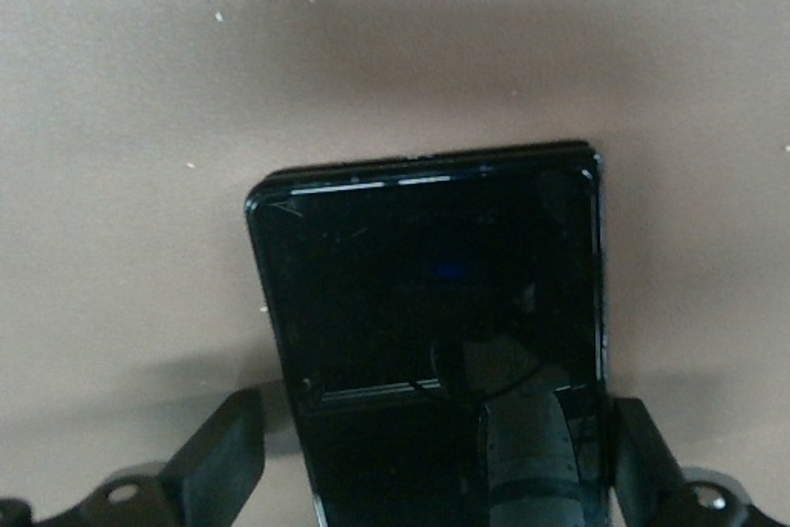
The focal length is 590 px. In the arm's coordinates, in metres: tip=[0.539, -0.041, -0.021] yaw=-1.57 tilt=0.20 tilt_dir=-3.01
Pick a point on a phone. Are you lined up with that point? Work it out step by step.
Phone: at (435, 284)
Spot straight below the gripper: (442, 411)
Gap right in the picture ~ 0.000 m
Gap up in the picture ~ 0.051 m
Picture right, in the arm's axes = (cos(yaw), sin(yaw)) = (cos(-1.57), sin(-1.57)) = (0.001, -1.000)
Picture up, in the arm's axes = (-sin(yaw), cos(yaw)) = (1.000, 0.001)
Move = gap right * picture right + gap up * picture up = 0.000 * (0.001, -1.000) + 0.051 * (1.000, 0.001) = (0.051, 0.000) m
Target = tip + move = (0.539, -0.041) + (0.051, 0.000) = (0.590, -0.041) m
Length of the move = sqrt(0.051**2 + 0.000**2) = 0.051 m
Lined up (within 0.02 m)? 0.051 >= 0.02, so no
